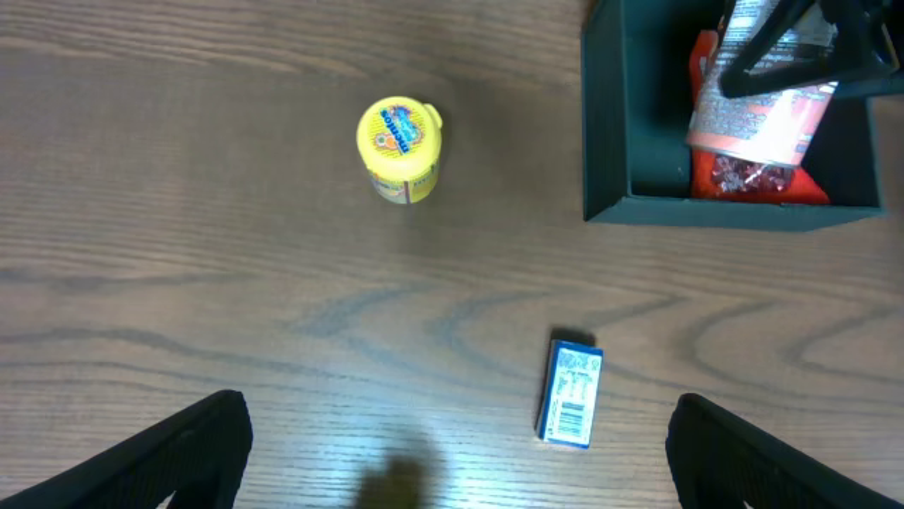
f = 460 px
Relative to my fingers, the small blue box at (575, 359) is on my right.
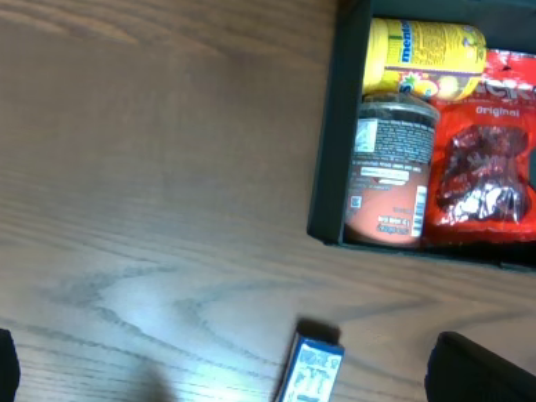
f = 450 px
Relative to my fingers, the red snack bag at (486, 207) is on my right.
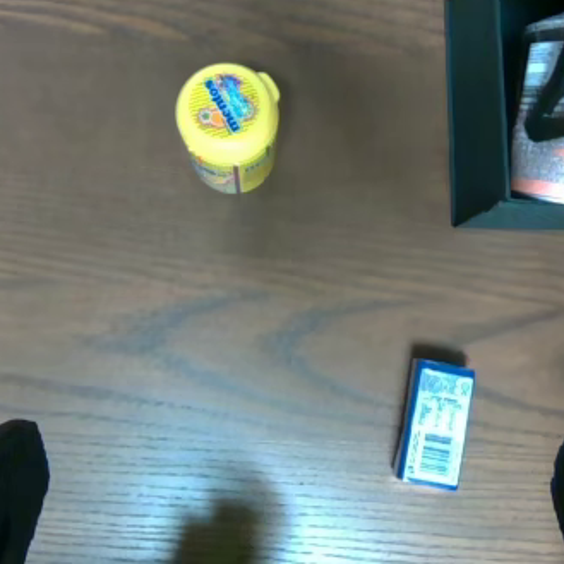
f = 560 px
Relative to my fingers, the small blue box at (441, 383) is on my right.
